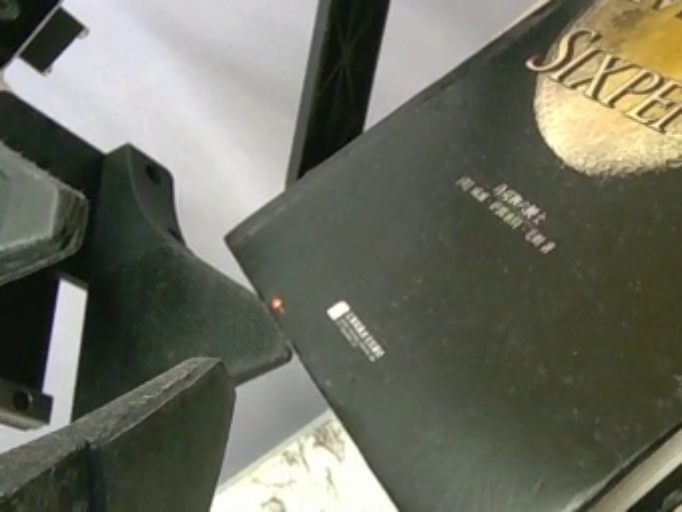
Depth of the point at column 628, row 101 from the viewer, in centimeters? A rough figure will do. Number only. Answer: 21
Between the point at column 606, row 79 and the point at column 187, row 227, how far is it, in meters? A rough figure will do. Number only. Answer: 0.36
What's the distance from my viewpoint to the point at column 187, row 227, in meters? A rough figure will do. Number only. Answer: 0.54
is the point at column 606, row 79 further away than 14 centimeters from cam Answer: Yes
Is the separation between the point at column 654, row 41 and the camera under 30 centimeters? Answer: Yes
